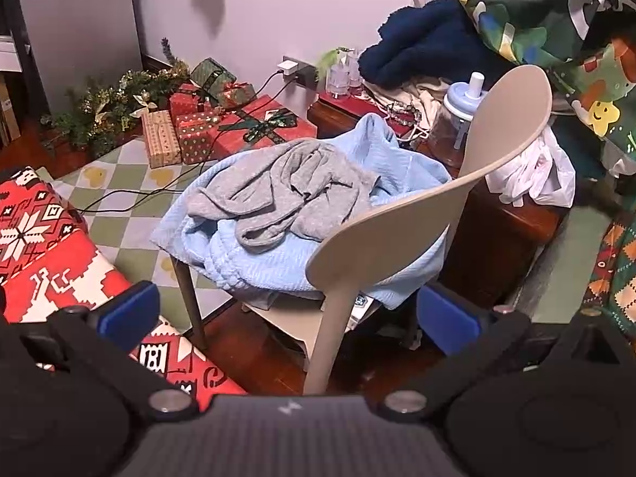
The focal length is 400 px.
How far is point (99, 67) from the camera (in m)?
1.59
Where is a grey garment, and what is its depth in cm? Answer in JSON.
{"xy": [302, 186], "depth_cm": 50.3}
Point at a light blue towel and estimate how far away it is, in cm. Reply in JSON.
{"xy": [200, 242], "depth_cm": 51.2}
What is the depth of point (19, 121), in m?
1.54
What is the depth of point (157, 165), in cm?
138.2
